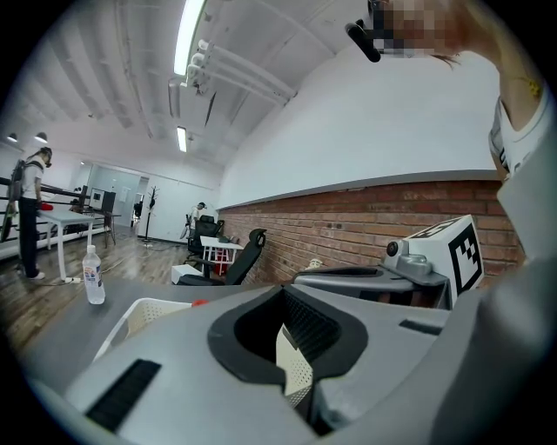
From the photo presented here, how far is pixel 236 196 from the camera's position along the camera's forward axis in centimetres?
233.7

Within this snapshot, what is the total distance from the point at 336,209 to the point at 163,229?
497.7 cm

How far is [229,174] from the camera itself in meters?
3.462

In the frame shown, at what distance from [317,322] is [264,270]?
4.702 ft

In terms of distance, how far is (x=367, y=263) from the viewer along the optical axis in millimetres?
603

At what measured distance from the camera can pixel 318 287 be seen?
10.4 centimetres

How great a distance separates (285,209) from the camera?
128.2 cm

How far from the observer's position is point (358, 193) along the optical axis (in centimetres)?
71.6

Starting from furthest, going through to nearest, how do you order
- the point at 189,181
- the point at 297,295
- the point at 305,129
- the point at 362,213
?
the point at 189,181 > the point at 305,129 > the point at 362,213 > the point at 297,295

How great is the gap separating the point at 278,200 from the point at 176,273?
1.855 m

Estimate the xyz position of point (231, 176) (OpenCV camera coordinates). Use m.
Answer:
(-1.171, -1.118, 3.068)

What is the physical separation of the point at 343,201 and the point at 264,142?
154.2cm

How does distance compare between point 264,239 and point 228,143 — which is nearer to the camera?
point 264,239

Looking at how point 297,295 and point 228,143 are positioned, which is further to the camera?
point 228,143

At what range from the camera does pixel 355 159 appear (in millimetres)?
620

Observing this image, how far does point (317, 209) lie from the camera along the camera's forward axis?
960 millimetres

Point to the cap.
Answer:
[199, 302]

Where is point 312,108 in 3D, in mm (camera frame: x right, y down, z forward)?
(308, -1065, 996)
